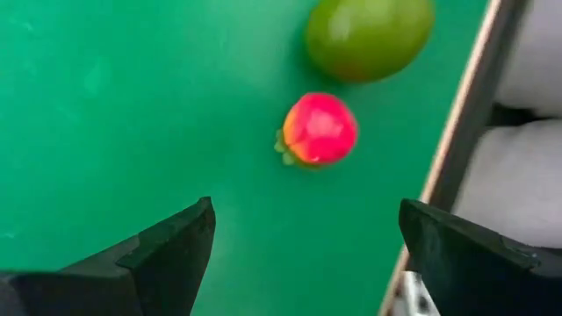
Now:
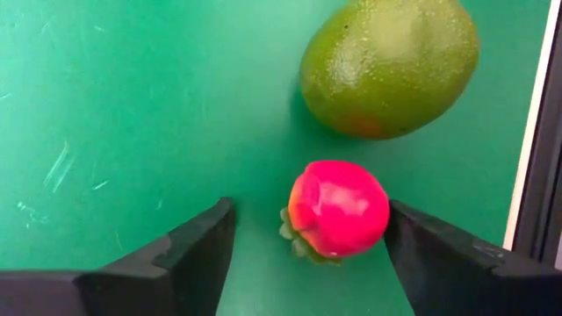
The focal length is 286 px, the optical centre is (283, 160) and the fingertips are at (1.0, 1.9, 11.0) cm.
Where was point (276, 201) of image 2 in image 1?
[274, 126]
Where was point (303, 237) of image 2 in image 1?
[292, 149]
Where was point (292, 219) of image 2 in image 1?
[286, 135]
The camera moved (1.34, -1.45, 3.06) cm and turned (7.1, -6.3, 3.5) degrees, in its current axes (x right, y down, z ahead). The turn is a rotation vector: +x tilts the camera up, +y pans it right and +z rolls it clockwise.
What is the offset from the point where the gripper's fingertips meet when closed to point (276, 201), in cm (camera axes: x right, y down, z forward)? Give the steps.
In image 1: (274, 126)
Lens distortion: small
Corrected for the turn = (274, 126) rotated by (-7.1, 6.3, -3.5) degrees = (304, 161)
Disparity in y = 161 - 201 = -40 px
Pixels from centre = 161 - 160 = 1 px
Depth = (focal length * move down - pixels from centre * move ahead) / disparity = (286 * (-1.45) - 1 * 3.06) / (-40) = (-414.7 - 3.06) / (-40) = -417.76 / (-40) = 10.4 cm
Right of the camera = (x - centre x) * depth / focal length = (276 - 283) * 10.4 / 286 = -0.3 cm
Down from the camera = (y - centre y) * depth / focal length = (201 - 160) * 10.4 / 286 = 1.5 cm
From the fingertips = (right, down, depth) - fingertips = (-0.3, 1.5, 10.4) - (1.0, 1.9, 11.0) = (-1.3, -0.4, -0.6) cm
If I closed now, would that point be between the fingertips? yes
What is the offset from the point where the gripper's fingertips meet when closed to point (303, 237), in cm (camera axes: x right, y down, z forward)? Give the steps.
In image 1: (292, 149)
Lens distortion: small
Corrected for the turn = (292, 149) rotated by (-7.1, 6.3, -3.5) degrees = (324, 183)
Disparity in y = 183 - 237 = -54 px
Pixels from centre = 183 - 160 = 23 px
Depth = (focal length * move down - pixels from centre * move ahead) / disparity = (286 * (-1.45) - 23 * 3.06) / (-54) = (-414.7 - 70.38) / (-54) = -485.08 / (-54) = 9.0 cm
Right of the camera = (x - centre x) * depth / focal length = (303 - 283) * 9.0 / 286 = 0.6 cm
Down from the camera = (y - centre y) * depth / focal length = (237 - 160) * 9.0 / 286 = 2.4 cm
From the fingertips = (right, down, depth) - fingertips = (0.6, 2.4, 9.0) - (1.0, 1.9, 11.0) = (-0.4, 0.5, -2.0) cm
If I closed now, would that point be between the fingertips? yes
